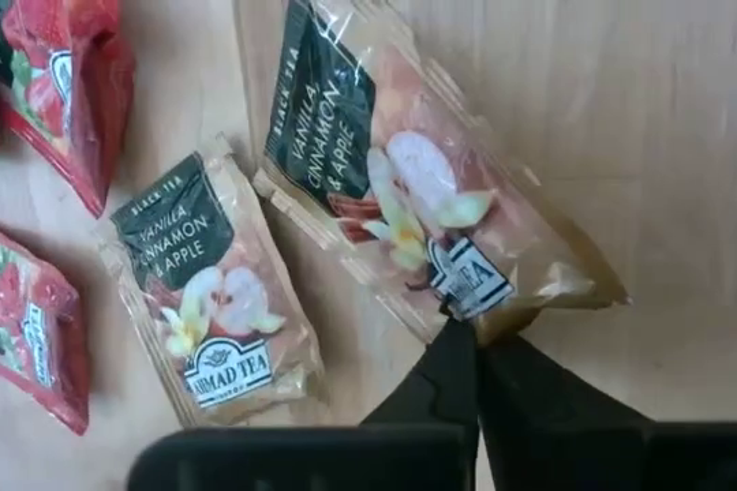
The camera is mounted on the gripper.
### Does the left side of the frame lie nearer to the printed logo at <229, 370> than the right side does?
yes

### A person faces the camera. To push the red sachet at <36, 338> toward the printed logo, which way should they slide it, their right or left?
left

